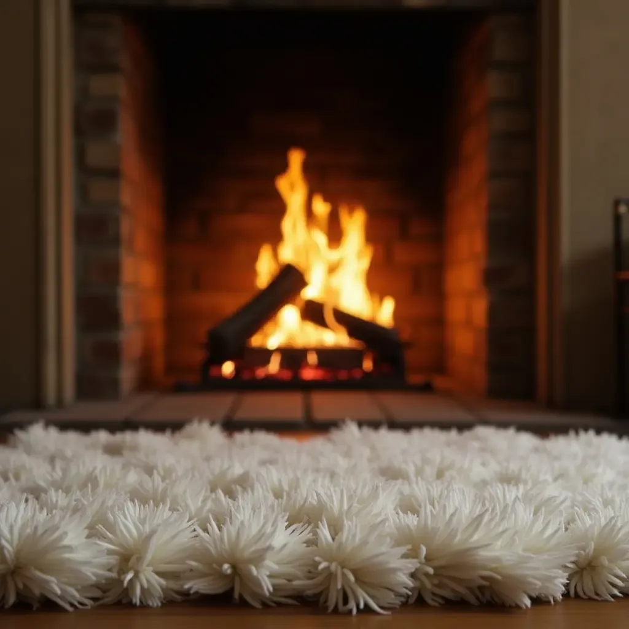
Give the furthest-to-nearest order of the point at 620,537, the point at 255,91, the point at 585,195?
the point at 255,91, the point at 585,195, the point at 620,537

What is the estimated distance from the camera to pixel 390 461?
1553 mm

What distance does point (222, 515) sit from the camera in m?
1.11

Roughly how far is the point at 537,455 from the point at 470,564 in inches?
30.1

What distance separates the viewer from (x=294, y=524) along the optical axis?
1.08m

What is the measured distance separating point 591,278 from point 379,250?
1.12 meters

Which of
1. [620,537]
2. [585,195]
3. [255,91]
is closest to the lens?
[620,537]

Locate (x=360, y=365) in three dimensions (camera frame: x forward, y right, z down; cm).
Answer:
(310, 17, 19)

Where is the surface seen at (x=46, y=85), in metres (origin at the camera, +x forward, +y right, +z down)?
(2.69, -0.85, -0.72)

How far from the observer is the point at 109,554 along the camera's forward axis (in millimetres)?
965

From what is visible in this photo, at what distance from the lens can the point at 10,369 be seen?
266cm

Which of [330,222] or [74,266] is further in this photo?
[330,222]

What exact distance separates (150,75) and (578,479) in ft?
8.42

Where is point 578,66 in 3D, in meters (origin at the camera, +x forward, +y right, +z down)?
(2.71, 0.84, -0.79)

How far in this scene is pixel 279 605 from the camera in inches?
36.9

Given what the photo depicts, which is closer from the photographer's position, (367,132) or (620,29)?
(620,29)

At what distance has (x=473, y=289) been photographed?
3.07 m

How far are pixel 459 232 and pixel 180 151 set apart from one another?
123 cm

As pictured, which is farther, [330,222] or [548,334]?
[330,222]

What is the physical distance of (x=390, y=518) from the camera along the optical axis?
3.40 feet

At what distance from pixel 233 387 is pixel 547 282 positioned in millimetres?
1123

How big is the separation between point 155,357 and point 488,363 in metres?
1.36

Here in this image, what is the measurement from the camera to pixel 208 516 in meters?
1.10
